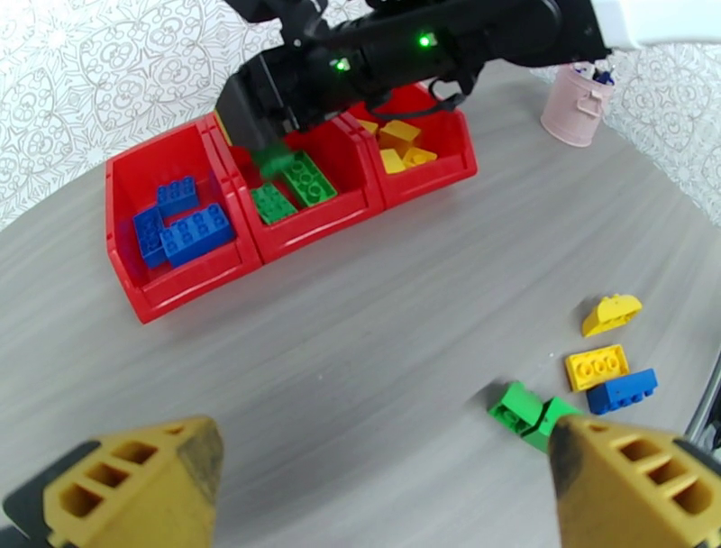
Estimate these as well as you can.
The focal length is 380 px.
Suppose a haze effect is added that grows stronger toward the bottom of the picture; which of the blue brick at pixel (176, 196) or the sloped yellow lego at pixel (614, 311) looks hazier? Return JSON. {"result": "the sloped yellow lego"}
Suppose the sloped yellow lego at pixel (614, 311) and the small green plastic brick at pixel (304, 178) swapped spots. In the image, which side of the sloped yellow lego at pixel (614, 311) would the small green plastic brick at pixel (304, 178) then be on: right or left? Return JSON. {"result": "right"}
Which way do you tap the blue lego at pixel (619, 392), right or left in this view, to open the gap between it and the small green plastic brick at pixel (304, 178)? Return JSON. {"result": "right"}
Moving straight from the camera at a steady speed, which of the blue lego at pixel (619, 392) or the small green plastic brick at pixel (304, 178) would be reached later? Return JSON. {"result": "the small green plastic brick"}
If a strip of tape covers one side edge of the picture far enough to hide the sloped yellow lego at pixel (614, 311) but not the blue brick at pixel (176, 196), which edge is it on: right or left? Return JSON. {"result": "right"}
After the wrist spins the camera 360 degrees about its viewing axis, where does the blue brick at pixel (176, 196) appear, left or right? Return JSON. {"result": "left"}
